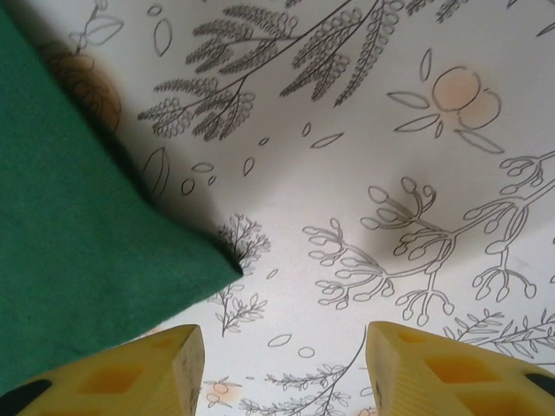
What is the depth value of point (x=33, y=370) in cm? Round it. 17 centimetres
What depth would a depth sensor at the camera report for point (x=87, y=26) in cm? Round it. 9 centimetres
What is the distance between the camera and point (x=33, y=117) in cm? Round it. 10 centimetres
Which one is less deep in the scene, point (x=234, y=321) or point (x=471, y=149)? point (x=471, y=149)
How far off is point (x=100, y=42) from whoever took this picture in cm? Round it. 9 centimetres
